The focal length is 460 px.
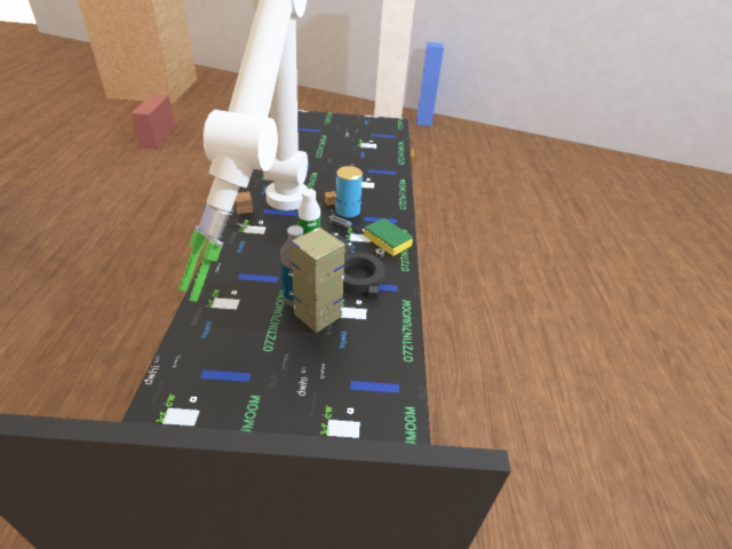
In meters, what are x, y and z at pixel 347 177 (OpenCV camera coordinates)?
(-0.047, -0.242, 1.162)

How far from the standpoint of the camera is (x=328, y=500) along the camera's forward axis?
457mm

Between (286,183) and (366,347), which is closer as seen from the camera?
(366,347)

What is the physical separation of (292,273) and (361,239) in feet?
0.991

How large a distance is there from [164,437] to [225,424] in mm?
368

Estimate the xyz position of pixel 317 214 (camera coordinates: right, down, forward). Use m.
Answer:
(-0.112, -0.138, 1.067)

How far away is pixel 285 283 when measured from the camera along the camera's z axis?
94.2 centimetres

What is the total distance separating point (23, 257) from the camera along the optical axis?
2.105 m

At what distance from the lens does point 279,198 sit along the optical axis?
48.35 inches

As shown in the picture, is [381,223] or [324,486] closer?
[324,486]

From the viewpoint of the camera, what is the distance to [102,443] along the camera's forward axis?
40.3 centimetres

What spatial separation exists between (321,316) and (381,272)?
0.653 feet

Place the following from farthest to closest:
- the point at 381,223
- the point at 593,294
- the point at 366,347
the point at 593,294, the point at 381,223, the point at 366,347

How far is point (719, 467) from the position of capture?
60.47 inches

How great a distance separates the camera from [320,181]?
138.0 centimetres

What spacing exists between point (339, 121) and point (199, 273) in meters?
1.102

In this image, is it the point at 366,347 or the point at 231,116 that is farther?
the point at 366,347

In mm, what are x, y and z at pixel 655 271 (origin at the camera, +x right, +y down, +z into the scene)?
(1455, -14, 2327)

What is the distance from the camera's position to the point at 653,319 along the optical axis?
6.752ft

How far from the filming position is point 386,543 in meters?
0.523

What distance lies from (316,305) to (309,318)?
5.4 centimetres

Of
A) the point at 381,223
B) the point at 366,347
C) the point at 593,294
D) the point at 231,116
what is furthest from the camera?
the point at 593,294

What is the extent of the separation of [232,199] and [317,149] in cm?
80.6
